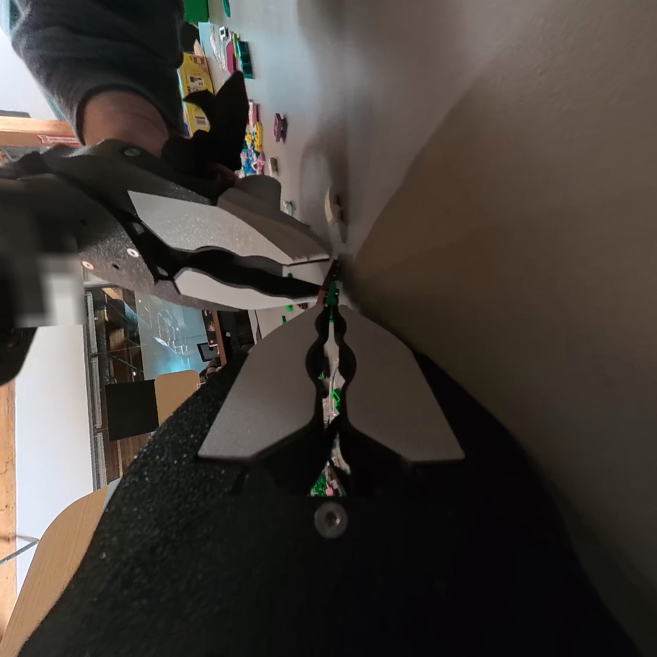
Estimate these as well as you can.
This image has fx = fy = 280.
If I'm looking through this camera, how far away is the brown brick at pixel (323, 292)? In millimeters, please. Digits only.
144
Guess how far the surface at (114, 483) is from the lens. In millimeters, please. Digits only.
438
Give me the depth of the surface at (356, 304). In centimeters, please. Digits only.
14.6
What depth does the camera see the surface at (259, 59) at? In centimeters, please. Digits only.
22.9
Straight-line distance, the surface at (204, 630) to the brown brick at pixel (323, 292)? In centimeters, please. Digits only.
12.3
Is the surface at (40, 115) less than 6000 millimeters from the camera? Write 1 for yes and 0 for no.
1
